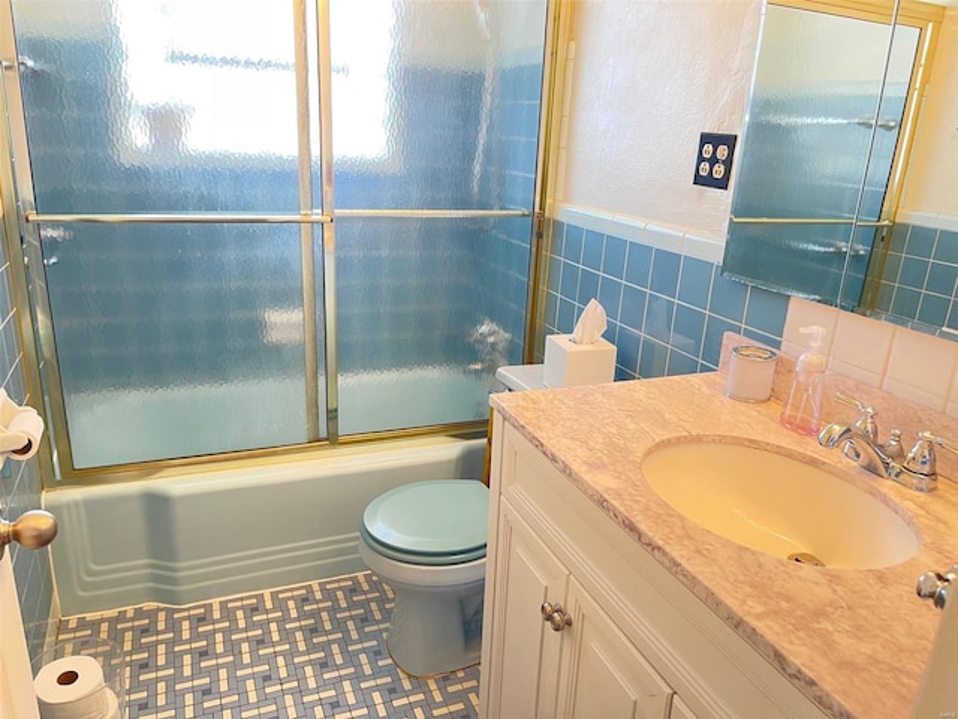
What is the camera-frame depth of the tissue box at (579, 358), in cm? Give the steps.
Edges: (543, 362), (616, 361)
True size parallel to the image plane: about 18.7 cm
Apparent size = sqrt((616 - 543)^2 + (362 - 361)^2) = 73 px
Focal length: about 720 px
Depth = focal length * true size / apparent size = 720 * 18.7 / 73 = 184.4 cm
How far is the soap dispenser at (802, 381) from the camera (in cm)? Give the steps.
Edges: (819, 325), (797, 433)
True size parallel to the image plane: about 19.4 cm
Apparent size = sqrt((819 - 797)^2 + (433 - 325)^2) = 110 px
Depth = focal length * true size / apparent size = 720 * 19.4 / 110 = 127.0 cm
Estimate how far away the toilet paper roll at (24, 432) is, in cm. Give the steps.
Edges: (23, 406), (23, 460)
True size parallel to the image plane: about 6.5 cm
Apparent size = 460 - 406 = 54 px
Depth = focal length * true size / apparent size = 720 * 6.5 / 54 = 86.7 cm
